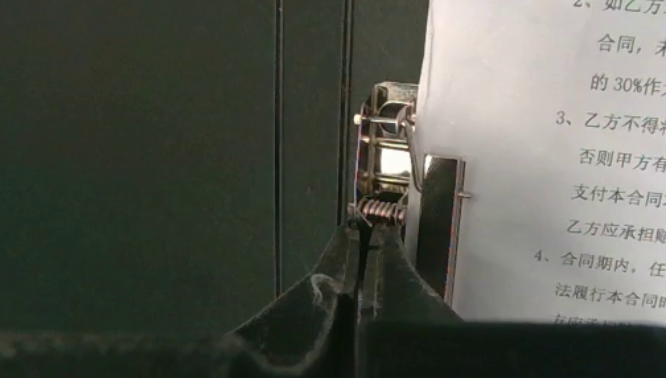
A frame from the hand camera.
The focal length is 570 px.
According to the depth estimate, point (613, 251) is 5.1 inches from the camera.
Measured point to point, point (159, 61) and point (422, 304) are 4.9 inches apart.
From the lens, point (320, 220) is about 7.0 inches away.
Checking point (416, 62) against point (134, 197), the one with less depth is point (416, 62).
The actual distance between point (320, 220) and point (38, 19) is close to 4.3 inches.
